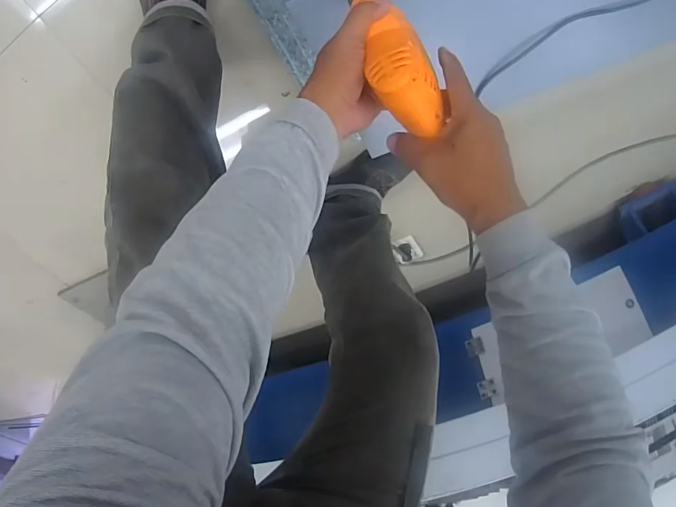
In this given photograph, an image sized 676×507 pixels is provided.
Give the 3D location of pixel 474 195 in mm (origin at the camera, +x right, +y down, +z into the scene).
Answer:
(116, -48, 369)

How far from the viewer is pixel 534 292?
1.108 feet

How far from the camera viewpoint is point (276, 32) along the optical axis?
656 mm

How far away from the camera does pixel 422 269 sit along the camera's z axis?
125.1 centimetres

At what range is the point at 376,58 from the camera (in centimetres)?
38.4

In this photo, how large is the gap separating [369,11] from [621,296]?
1069mm

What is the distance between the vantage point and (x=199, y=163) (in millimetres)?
478

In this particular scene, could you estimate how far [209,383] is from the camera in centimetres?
24.9

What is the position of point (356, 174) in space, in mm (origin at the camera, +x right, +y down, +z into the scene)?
(38, -160, 913)

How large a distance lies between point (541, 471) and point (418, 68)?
35.6 centimetres

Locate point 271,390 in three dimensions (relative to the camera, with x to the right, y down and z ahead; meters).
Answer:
(-0.202, 0.436, 1.370)

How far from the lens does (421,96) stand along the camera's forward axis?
37.0 cm

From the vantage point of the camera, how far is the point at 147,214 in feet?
1.30

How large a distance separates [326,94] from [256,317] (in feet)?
0.68

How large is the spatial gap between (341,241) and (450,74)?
1.604 feet

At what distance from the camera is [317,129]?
383 mm

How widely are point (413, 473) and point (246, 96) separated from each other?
67.1 cm
